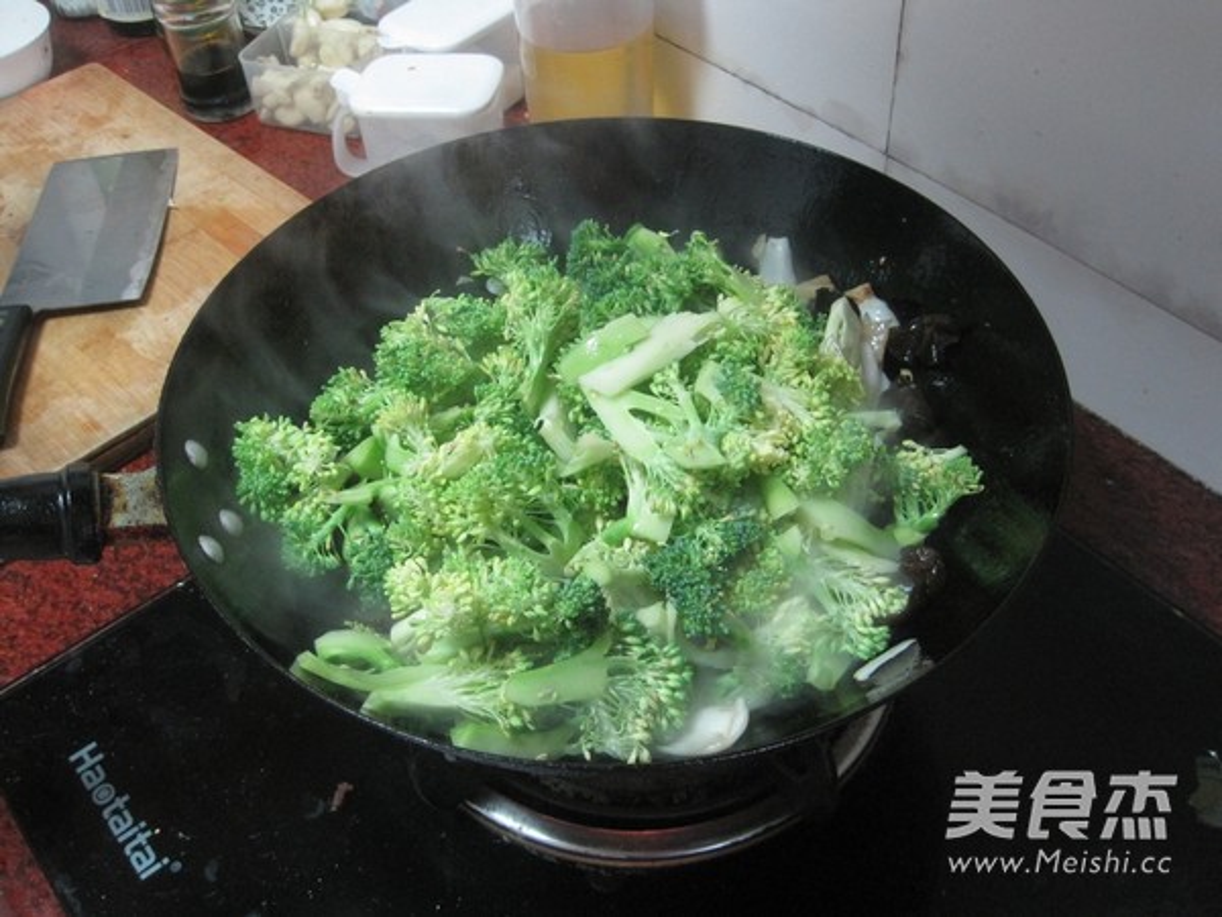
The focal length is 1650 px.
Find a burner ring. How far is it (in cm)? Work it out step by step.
Pixel: (675, 834)
Edges: (479, 822), (850, 777)
Span in the image = √((850 − 479)² + (822 − 777)²) = 374 px
Physical span ≈ 13.5 cm
Distance = focal length × physical span ÷ span in the image = 1650 × 13.5 ÷ 374 = 59.6 cm
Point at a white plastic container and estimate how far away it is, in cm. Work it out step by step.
Pixel: (414, 104)
Edges: (332, 129), (504, 76)
Span in the image = √((504 − 332)² + (129 − 76)²) = 180 px
Physical span ≈ 8.8 cm
Distance = focal length × physical span ÷ span in the image = 1650 × 8.8 ÷ 180 = 80.7 cm
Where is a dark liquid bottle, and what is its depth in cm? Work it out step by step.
Pixel: (214, 82)
Edges: (202, 45), (227, 119)
Span in the image = √((227 − 202)² + (119 − 45)²) = 78 px
Physical span ≈ 4.3 cm
Distance = focal length × physical span ÷ span in the image = 1650 × 4.3 ÷ 78 = 91.0 cm
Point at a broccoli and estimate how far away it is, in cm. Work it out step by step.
Pixel: (603, 502)
Edges: (255, 514), (970, 459)
Span in the image = √((970 − 255)² + (514 − 459)²) = 717 px
Physical span ≈ 25.3 cm
Distance = focal length × physical span ÷ span in the image = 1650 × 25.3 ÷ 717 = 58.2 cm
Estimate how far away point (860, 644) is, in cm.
55.7
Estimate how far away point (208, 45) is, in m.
0.911
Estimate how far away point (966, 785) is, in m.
0.617
